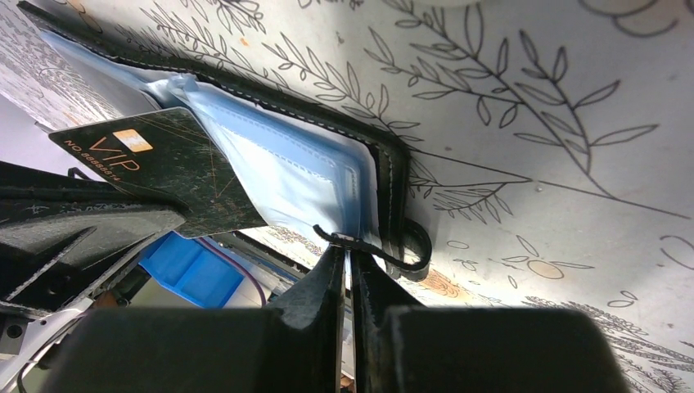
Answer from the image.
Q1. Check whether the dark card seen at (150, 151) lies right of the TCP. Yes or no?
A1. No

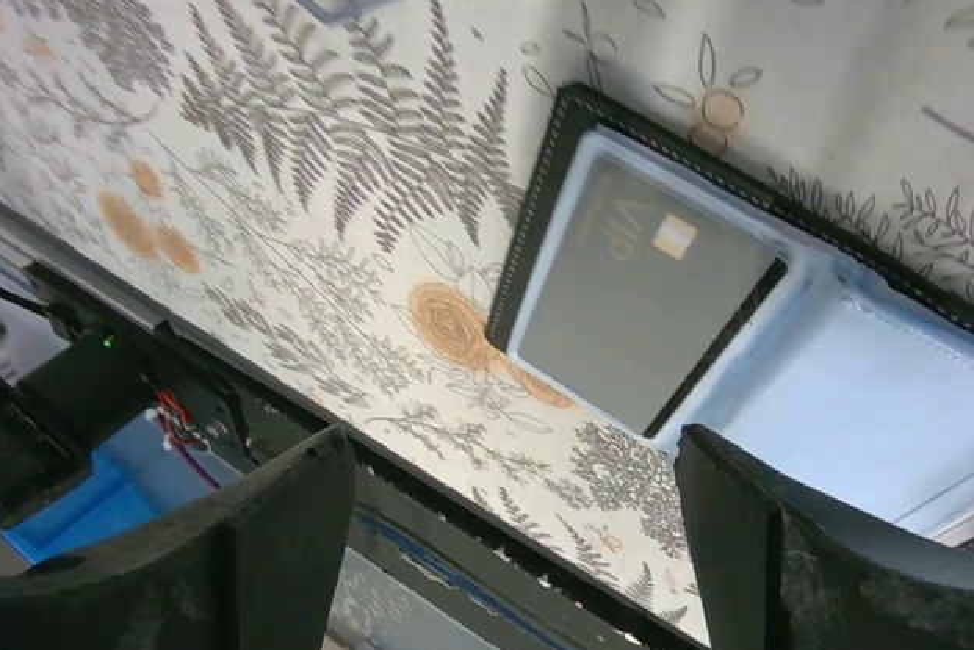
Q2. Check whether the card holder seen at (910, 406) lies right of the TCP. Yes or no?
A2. Yes

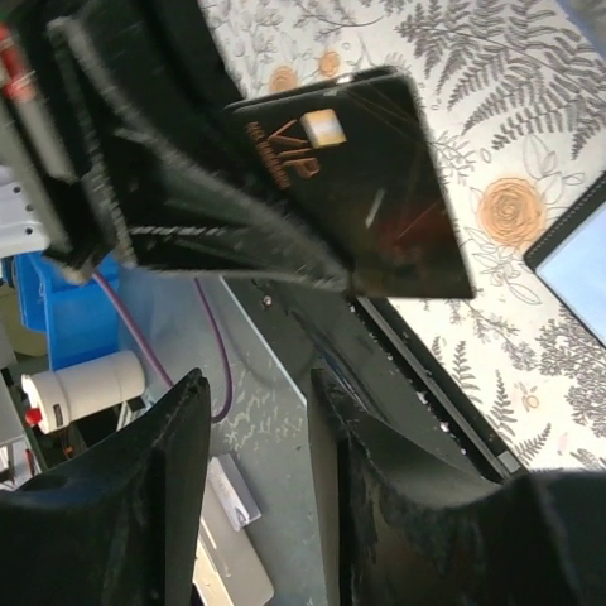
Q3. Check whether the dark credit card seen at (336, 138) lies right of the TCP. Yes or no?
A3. Yes

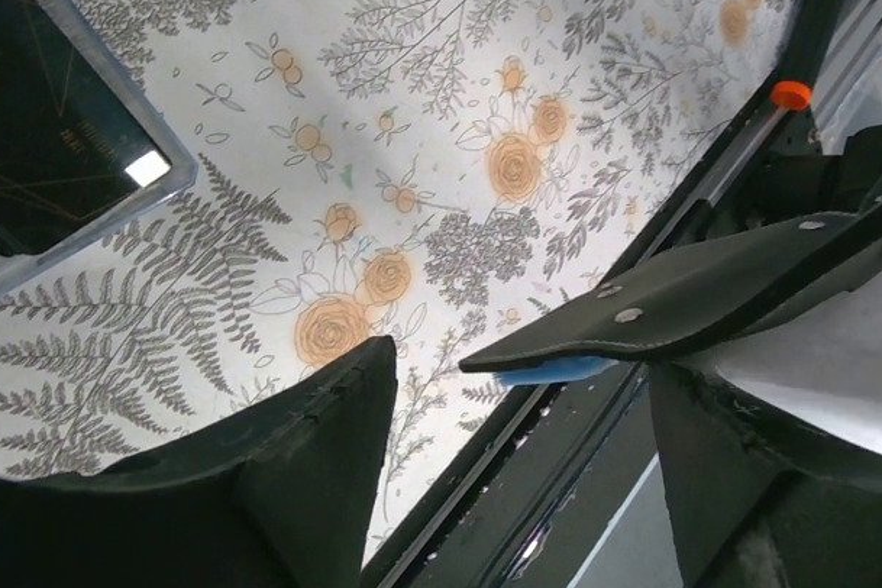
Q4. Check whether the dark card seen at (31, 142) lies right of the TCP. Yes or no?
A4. No

